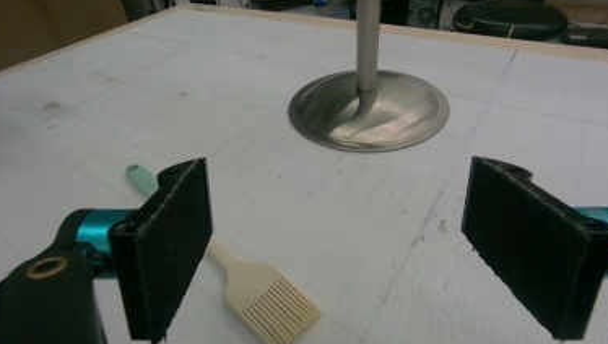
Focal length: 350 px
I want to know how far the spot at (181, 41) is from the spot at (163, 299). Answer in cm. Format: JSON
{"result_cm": 53.7}
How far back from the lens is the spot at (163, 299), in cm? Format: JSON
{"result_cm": 7.3}
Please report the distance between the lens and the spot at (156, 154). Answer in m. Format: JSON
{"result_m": 0.308}
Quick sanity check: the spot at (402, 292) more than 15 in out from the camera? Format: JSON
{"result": false}
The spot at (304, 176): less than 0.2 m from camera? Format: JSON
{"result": false}
